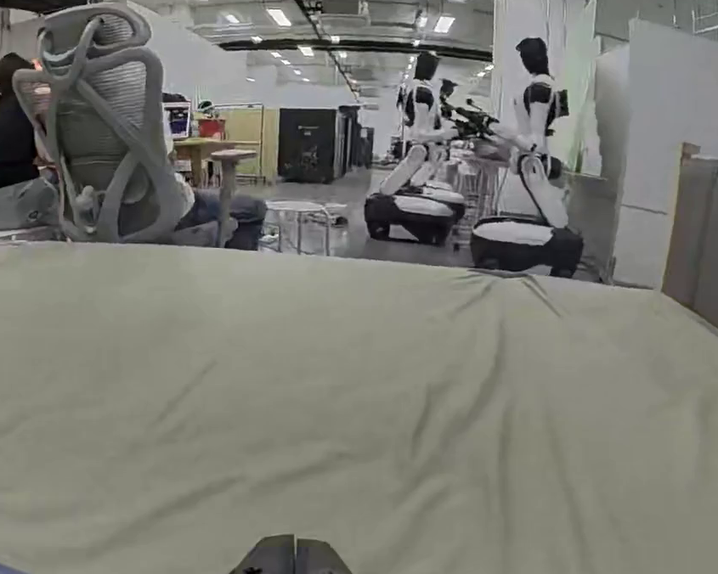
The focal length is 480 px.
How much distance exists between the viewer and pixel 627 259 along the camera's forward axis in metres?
2.876

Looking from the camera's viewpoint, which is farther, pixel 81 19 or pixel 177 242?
pixel 177 242

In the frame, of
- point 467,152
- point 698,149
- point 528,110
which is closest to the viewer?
point 698,149

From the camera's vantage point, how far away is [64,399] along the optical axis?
434 millimetres

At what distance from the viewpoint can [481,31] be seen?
690.7cm

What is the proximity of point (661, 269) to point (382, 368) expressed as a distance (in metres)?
0.922

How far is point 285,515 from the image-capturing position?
0.324 meters

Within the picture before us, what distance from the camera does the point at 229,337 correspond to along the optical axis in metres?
0.633

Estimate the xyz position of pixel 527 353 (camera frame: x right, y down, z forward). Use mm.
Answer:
(238, 90, 654)

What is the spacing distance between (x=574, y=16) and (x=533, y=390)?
609.6 cm

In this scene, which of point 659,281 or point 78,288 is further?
point 659,281

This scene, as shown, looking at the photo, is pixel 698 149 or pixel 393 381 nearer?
pixel 393 381

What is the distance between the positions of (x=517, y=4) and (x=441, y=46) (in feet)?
6.896

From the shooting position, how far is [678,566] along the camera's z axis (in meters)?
0.278

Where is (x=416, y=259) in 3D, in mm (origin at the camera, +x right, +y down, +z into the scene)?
(407, -196, 3389)

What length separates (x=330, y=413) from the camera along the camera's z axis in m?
0.468

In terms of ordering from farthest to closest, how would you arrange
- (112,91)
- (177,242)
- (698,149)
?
(177,242) → (112,91) → (698,149)

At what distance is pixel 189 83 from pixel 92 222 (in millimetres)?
6193

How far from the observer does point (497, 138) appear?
2883 millimetres

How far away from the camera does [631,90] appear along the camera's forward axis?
2589 millimetres

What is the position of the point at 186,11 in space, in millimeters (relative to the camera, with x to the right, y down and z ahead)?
(-2684, -4609, 6837)

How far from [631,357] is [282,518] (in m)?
0.589

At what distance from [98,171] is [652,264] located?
10.235 ft
